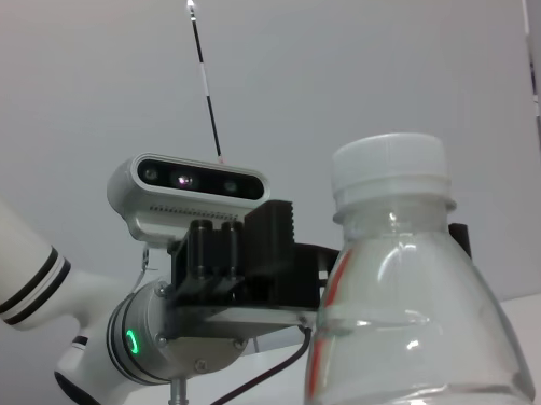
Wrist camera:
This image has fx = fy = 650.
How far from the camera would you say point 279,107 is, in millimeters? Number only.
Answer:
818
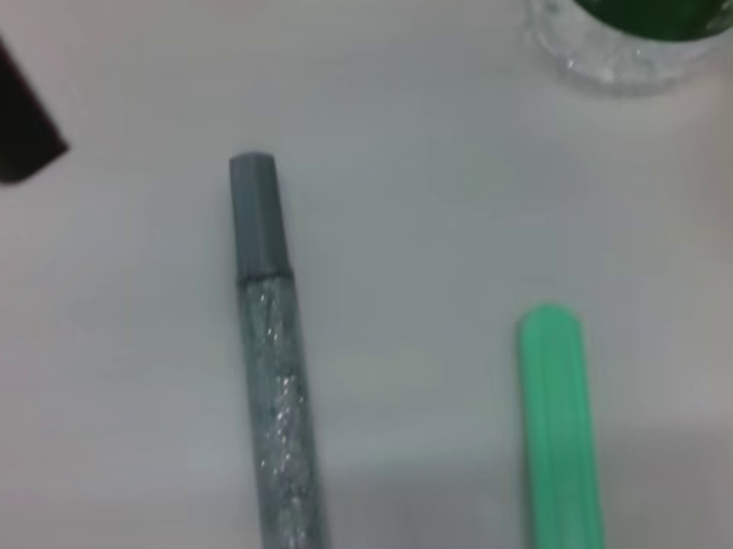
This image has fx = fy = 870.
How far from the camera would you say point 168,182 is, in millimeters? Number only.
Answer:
223
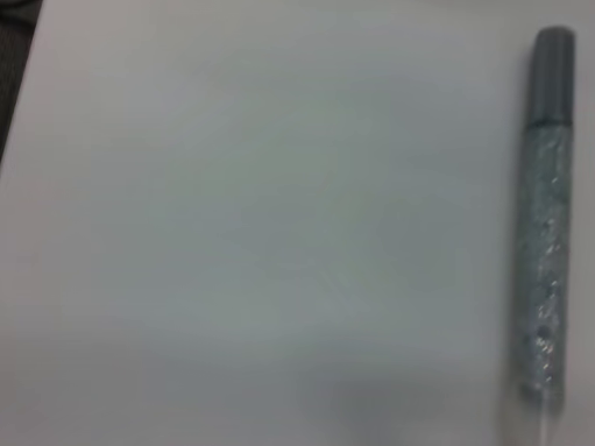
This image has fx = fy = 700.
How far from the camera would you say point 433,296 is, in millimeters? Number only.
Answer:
205
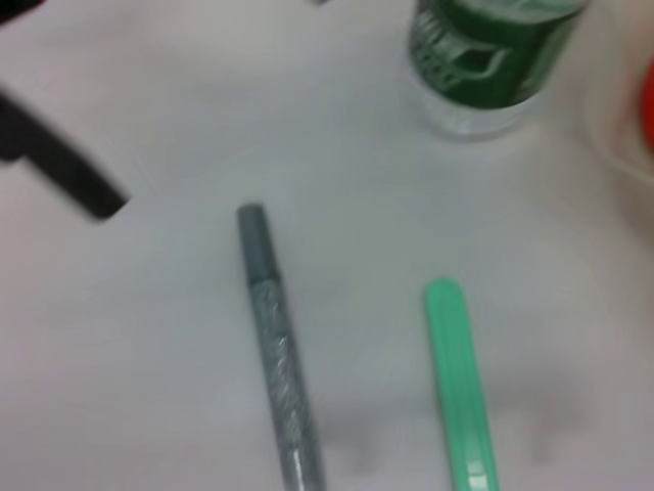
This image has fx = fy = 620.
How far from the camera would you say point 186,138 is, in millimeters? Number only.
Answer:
272
